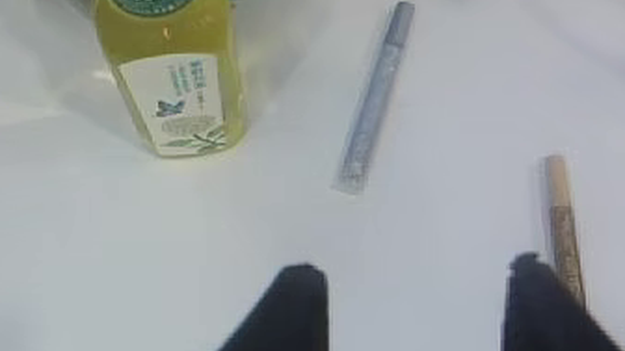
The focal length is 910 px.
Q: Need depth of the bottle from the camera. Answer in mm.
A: Depth: 394 mm.
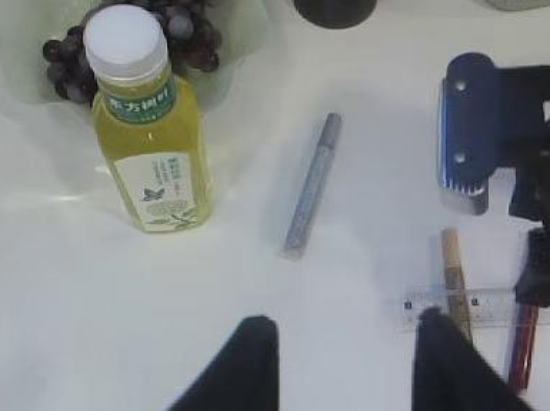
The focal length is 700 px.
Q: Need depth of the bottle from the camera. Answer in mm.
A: Depth: 390 mm.
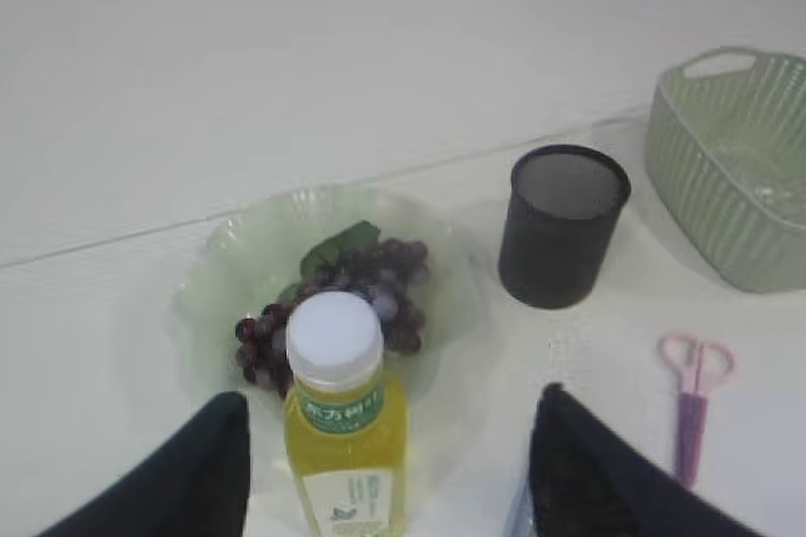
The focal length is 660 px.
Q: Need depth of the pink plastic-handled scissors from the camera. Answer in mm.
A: Depth: 485 mm.
